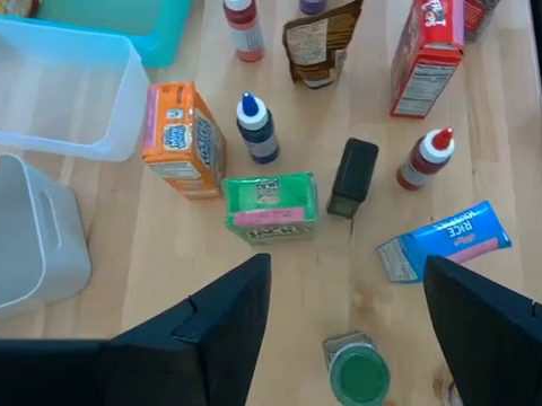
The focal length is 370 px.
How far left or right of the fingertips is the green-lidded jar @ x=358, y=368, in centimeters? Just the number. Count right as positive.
+2.3
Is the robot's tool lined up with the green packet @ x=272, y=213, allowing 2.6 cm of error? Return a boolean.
false
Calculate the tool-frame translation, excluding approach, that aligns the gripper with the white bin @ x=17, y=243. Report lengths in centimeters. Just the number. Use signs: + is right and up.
(-33.1, -11.6)
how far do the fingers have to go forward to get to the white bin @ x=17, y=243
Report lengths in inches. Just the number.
10.1
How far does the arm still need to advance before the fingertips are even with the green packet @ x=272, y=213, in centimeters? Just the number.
16.3
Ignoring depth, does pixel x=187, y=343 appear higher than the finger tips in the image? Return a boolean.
false
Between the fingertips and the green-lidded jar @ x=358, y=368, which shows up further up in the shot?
the fingertips
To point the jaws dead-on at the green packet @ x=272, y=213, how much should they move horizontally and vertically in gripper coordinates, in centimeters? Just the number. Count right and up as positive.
(-4.1, -4.5)
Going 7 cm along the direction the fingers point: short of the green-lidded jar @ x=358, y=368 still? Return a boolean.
true
